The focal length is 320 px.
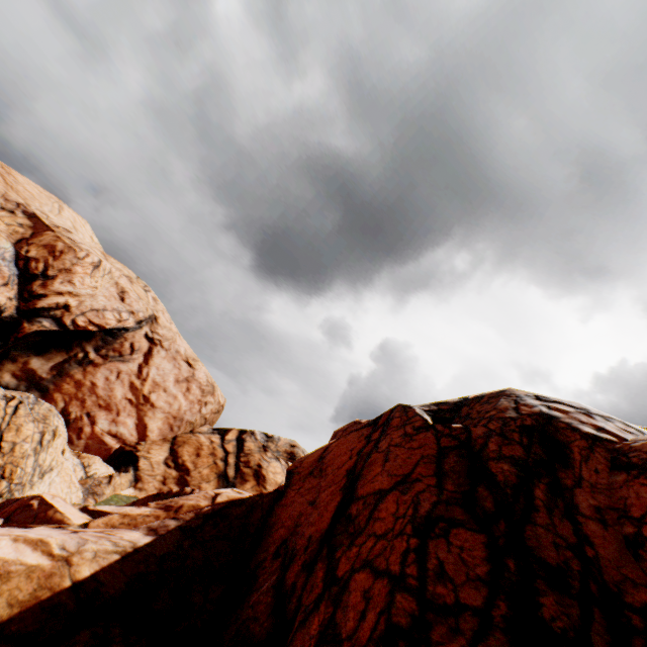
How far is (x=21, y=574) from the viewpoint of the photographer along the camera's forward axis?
7.80m

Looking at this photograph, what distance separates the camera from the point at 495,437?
30.8 ft

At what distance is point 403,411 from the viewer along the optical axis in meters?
12.5

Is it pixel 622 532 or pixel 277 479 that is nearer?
pixel 622 532

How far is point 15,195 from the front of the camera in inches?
1363

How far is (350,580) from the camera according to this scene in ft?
23.8

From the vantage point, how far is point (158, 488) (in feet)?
100.0

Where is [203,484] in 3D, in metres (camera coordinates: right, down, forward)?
(-11.93, 16.06, 32.22)

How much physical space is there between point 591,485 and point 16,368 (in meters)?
41.1

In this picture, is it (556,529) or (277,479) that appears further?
(277,479)

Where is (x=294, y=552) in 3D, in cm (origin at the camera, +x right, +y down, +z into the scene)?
(-87, 692, 978)

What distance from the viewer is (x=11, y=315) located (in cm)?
2789

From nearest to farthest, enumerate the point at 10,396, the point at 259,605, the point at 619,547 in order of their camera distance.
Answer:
1. the point at 619,547
2. the point at 259,605
3. the point at 10,396

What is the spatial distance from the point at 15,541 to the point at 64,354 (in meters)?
29.9

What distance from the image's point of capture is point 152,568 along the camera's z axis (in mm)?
9633

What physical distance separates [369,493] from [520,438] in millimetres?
4610

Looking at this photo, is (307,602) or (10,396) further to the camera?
(10,396)

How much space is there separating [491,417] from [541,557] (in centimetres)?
419

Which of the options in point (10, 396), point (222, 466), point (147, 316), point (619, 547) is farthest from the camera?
point (147, 316)

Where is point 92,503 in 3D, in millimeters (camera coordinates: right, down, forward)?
(-17182, 13422, 24062)

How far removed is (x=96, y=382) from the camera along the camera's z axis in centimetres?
3322

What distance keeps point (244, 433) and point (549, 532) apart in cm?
3750

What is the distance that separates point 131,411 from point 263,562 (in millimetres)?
30555
